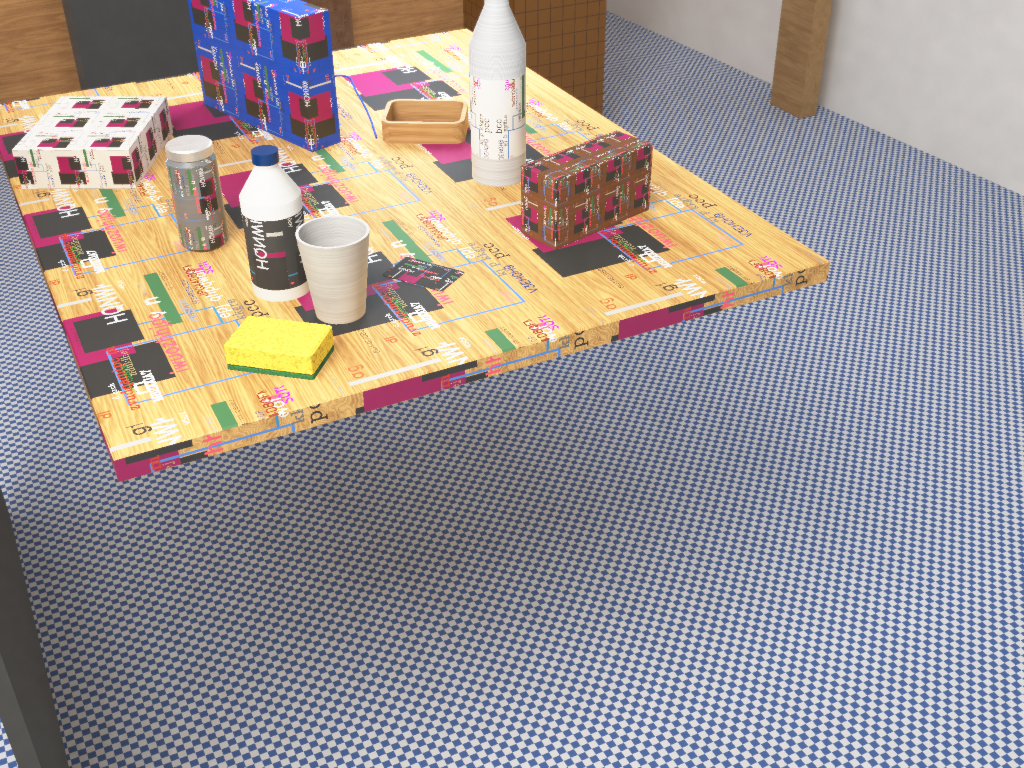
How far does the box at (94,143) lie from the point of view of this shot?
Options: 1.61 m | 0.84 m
1.61 m
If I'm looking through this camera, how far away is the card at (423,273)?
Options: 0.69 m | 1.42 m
1.42 m
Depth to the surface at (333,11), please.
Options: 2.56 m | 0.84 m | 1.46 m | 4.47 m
4.47 m
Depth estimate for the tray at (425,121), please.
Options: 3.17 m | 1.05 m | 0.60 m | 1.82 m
1.82 m
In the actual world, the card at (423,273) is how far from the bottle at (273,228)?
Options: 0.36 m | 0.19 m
0.19 m
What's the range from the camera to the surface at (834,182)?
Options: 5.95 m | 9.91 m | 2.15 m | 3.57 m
3.57 m
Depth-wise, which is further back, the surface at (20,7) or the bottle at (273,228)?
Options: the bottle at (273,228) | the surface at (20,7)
the surface at (20,7)
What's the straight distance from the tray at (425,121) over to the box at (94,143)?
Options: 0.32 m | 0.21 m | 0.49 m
0.49 m
